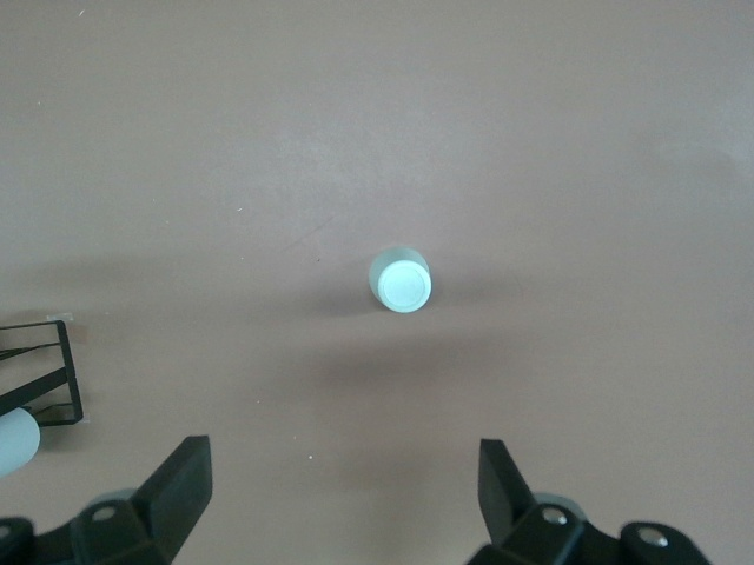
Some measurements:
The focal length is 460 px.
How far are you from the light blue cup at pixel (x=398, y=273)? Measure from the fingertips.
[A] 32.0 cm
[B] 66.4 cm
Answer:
[A]
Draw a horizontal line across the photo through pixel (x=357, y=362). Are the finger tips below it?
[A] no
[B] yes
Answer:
[B]
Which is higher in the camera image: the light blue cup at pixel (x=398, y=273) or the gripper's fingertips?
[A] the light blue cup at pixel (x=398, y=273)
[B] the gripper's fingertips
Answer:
[A]
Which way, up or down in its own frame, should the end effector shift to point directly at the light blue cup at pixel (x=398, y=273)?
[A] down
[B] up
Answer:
[B]
